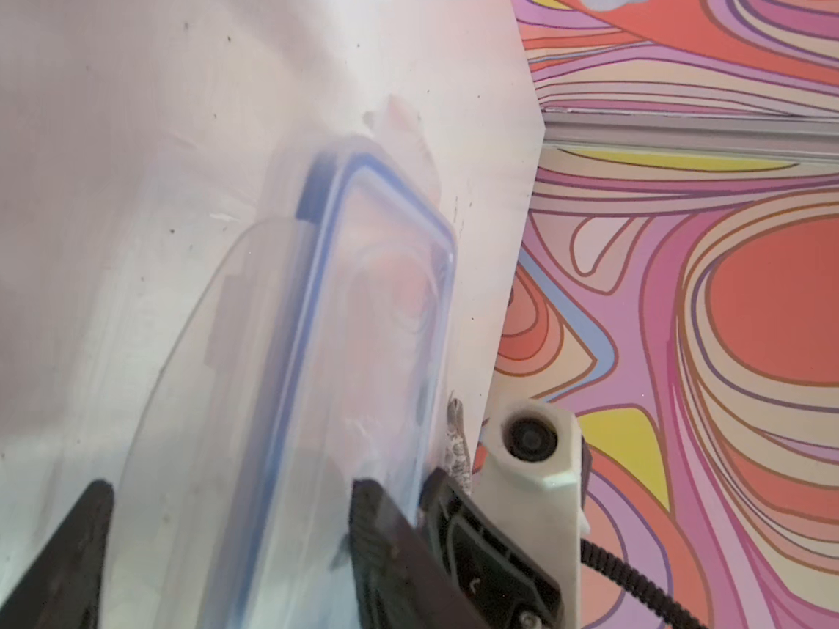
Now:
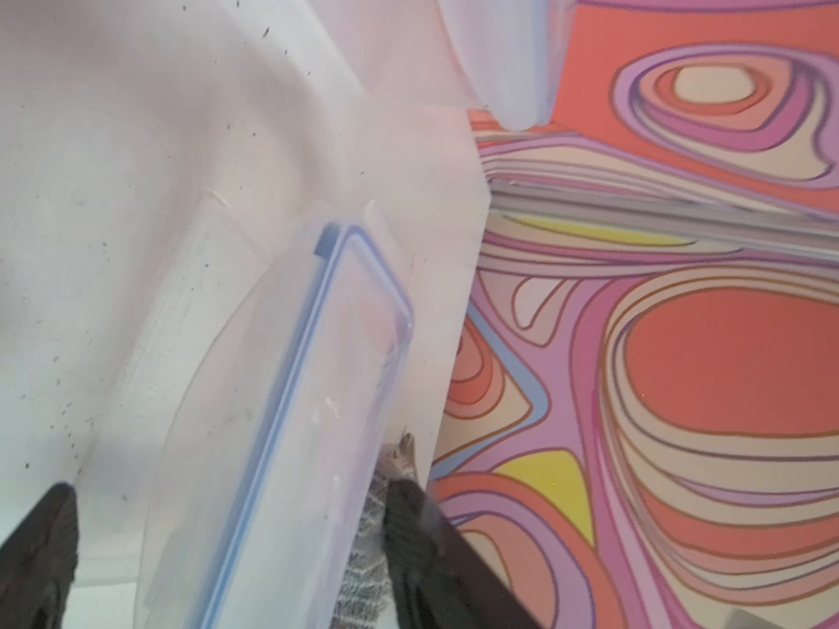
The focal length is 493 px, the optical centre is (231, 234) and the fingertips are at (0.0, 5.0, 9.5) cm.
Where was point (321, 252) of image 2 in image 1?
[307, 212]
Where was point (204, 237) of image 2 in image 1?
[163, 194]
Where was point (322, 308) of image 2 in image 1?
[321, 279]
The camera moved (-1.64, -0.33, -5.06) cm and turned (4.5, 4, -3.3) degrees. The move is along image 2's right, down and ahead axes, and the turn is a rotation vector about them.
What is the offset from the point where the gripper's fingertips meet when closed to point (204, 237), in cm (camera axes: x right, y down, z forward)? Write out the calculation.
Same point in image 1: (163, 194)
Lens distortion: small
Without the rotation = (163, 194) rotated by (-4.5, -4, 3.3) degrees = (129, 228)
Shift in x = 129 - 204 = -75 px
Pixels from centre = 129 - 231 = -102 px
Depth = (focal length * move right - pixels from centre * move ahead) / shift = (493 * (-1.64) - (-102) * (-5.06)) / (-75) = (-808.52 - 516.12) / (-75) = -1324.64 / (-75) = 17.7 cm
Right of the camera = (x - centre x) * depth / focal length = (204 - 231) * 17.7 / 493 = -1.0 cm
Down from the camera = (y - centre y) * depth / focal length = (237 - 234) * 17.7 / 493 = 0.1 cm
Offset = (right, down, depth) - fingertips = (-1.0, 0.1, 17.7) - (0.0, 5.0, 9.5) = (-1.0, -4.9, 8.2) cm
Would closing now pinch that exact spot? no
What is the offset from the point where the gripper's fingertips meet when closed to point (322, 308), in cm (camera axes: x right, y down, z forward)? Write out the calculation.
Same point in image 1: (321, 279)
Lens distortion: small
Without the rotation = (321, 279) rotated by (-4.5, -4, 3.3) degrees = (283, 322)
Shift in x = 283 - 322 = -39 px
Pixels from centre = 283 - 231 = 52 px
Depth = (focal length * move right - pixels from centre * move ahead) / shift = (493 * (-1.64) - 52 * (-5.06)) / (-39) = (-808.52 - (-263.12)) / (-39) = -545.4 / (-39) = 14.0 cm
Right of the camera = (x - centre x) * depth / focal length = (322 - 231) * 14.0 / 493 = 2.6 cm
Down from the camera = (y - centre y) * depth / focal length = (308 - 234) * 14.0 / 493 = 2.1 cm
Offset = (right, down, depth) - fingertips = (2.6, 2.1, 14.0) - (0.0, 5.0, 9.5) = (2.6, -2.9, 4.5) cm
Would closing now pinch that exact spot? no
